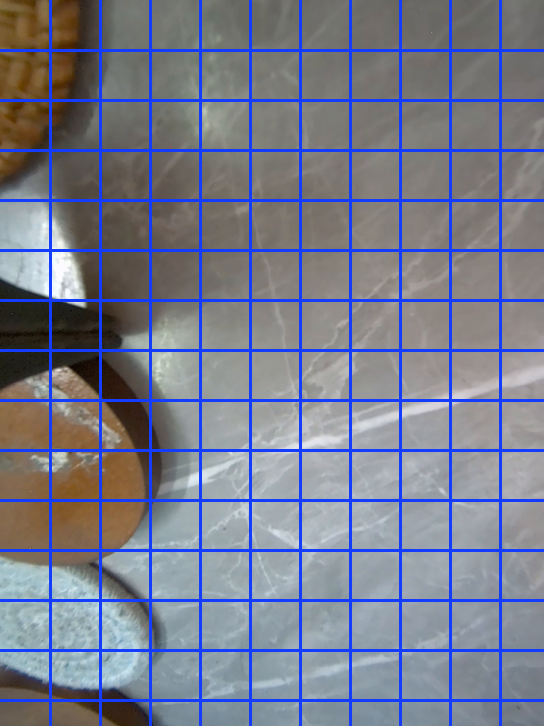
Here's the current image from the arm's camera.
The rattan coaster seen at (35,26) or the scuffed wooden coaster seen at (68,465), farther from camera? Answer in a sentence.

The scuffed wooden coaster lies farther out.

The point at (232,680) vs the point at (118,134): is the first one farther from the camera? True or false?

true

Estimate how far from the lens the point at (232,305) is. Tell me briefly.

About 0.09 m.

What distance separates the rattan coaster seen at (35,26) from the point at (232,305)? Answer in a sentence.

That's roughly 0.07 m.

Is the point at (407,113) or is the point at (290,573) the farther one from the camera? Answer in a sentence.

The farther one is the point at (290,573).

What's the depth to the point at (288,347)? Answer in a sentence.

It's roughly 0.09 m from the lens.

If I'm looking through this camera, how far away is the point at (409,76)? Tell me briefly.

0.06 m.

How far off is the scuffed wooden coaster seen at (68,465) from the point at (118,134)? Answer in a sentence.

It comes to 0.11 m.

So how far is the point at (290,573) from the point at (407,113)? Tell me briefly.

About 0.16 m apart.

